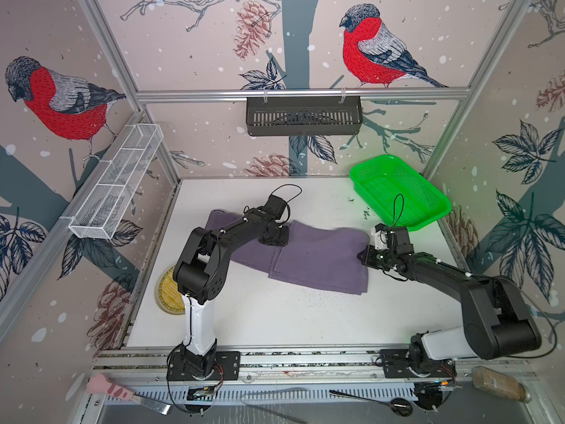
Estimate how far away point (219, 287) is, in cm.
55.9
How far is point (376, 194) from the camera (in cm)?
117.2
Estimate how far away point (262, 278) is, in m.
0.930
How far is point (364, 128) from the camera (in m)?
1.094
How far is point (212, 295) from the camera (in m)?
0.541
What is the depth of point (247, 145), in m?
1.179
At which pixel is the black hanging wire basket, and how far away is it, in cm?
(266, 116), 97.3 cm
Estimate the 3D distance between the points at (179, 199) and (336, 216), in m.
0.708
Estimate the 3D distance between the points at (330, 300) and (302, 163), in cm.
63.9
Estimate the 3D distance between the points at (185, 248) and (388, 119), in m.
0.920
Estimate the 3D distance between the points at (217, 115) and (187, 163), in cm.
31.3
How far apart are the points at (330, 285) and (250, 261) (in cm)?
29.5
